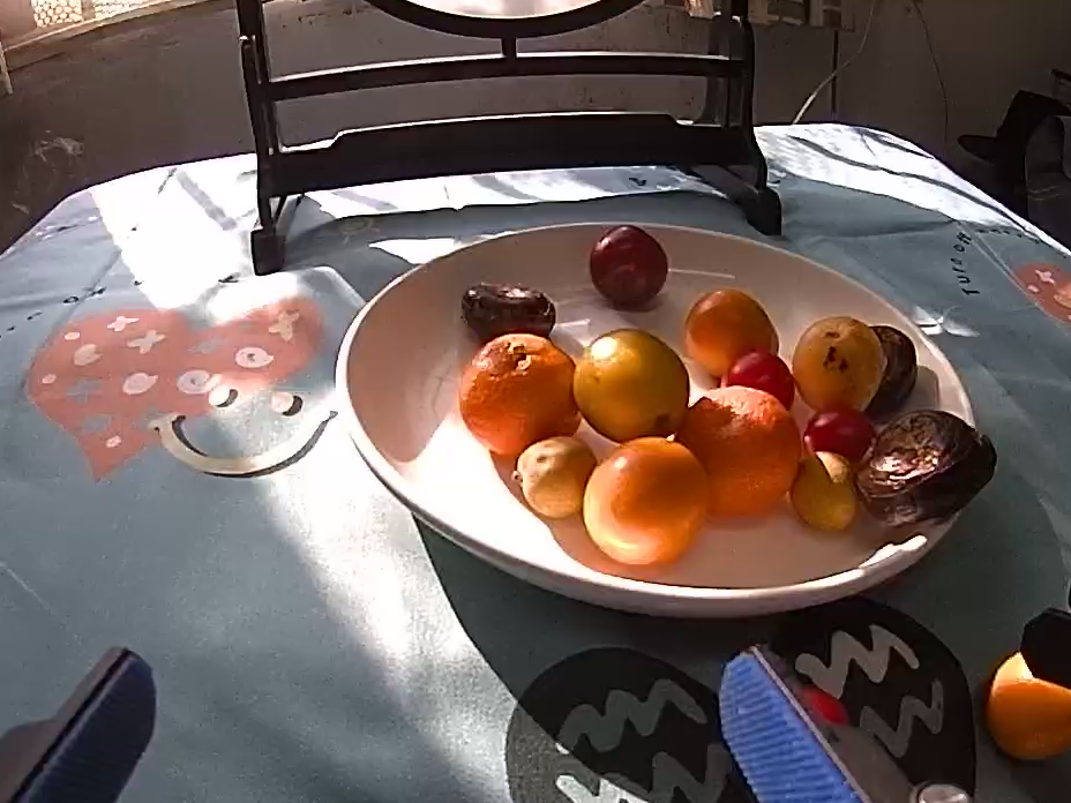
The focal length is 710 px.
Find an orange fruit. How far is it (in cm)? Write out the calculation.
Position in the image: (643, 502)
Opposite edges: (645, 437), (645, 565)
Apparent size = 565 - 437 = 128 px
True size: about 3.8 cm
Distance from the camera = focal length * true size / apparent size = 710 * 3.8 / 128 = 21.1 cm
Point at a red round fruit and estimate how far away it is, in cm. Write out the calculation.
Position in the image: (630, 268)
Opposite edges: (600, 237), (657, 294)
Apparent size = sqrt((657 - 600)^2 + (294 - 237)^2) = 81 px
True size: about 4.0 cm
Distance from the camera = focal length * true size / apparent size = 710 * 4.0 / 81 = 35.1 cm
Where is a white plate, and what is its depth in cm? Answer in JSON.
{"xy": [406, 351], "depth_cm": 30.6}
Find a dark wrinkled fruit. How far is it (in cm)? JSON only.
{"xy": [926, 465], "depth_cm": 17.3}
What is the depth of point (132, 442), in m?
0.29
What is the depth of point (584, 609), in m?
0.21
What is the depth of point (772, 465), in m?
0.21
